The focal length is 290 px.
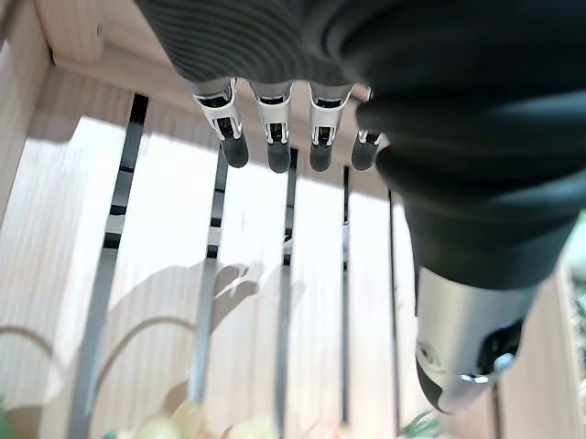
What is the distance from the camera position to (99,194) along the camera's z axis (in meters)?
0.21

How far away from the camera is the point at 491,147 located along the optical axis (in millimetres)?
45

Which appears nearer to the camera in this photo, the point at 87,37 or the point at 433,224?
the point at 433,224

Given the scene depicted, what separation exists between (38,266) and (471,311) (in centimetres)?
24.1

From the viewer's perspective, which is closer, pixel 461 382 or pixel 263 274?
pixel 461 382

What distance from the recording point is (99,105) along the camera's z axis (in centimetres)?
22.0

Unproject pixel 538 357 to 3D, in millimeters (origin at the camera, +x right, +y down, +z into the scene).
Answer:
(227, 114, 273)

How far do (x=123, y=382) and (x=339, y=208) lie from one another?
0.26 meters

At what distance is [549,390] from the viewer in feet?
0.86

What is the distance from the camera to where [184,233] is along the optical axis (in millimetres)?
239

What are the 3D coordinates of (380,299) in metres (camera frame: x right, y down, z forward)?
(0.098, 0.076, 0.349)

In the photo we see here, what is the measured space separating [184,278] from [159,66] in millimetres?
172

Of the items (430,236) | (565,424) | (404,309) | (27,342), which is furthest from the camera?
(404,309)

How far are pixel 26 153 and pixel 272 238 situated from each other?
0.624ft

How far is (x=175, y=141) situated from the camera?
0.814ft

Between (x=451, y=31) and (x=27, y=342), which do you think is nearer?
(x=451, y=31)

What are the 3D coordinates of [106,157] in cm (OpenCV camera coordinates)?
(-14.7, -6.1, 21.9)

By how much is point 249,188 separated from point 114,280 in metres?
0.14

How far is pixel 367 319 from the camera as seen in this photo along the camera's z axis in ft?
1.10

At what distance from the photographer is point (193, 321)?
234 mm

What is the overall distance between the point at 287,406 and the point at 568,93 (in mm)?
293

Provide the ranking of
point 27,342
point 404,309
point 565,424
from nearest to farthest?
point 27,342
point 565,424
point 404,309

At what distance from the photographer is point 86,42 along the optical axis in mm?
187
